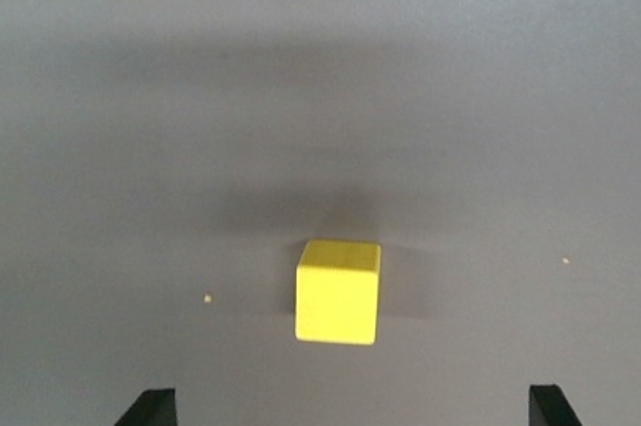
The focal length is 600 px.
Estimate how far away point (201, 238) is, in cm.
40.7
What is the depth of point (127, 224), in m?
0.406
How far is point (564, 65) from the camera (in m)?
0.370
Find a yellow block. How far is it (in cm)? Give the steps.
Location: (339, 294)
Opposite edges: (334, 344), (339, 239)
Apparent span = √((339 - 334)² + (344 - 239)²) = 105 px
Physical span ≈ 6.8 cm
Distance = focal length × physical span / apparent span = 600 × 6.8 / 105 = 38.9 cm
